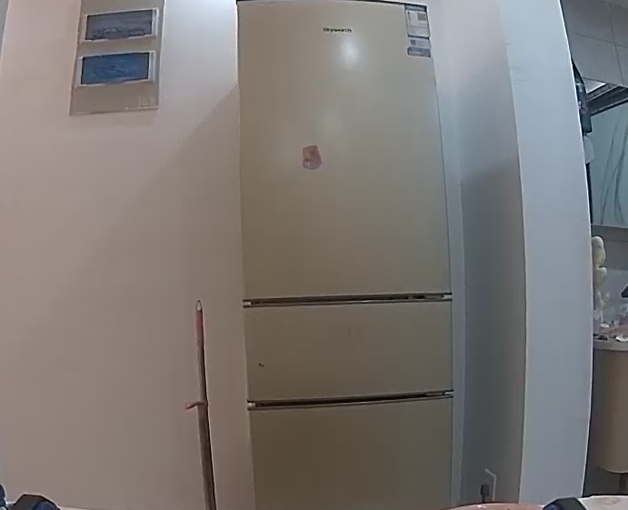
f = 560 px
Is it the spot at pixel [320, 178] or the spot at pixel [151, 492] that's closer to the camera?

the spot at pixel [320, 178]

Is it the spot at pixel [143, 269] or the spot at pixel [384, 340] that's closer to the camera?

the spot at pixel [384, 340]

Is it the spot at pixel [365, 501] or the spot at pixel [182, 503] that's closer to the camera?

the spot at pixel [365, 501]

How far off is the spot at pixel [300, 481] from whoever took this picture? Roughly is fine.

1.3 m

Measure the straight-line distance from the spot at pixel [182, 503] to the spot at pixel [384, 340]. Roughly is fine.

0.9 m

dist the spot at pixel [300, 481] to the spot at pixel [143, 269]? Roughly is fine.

0.9 m

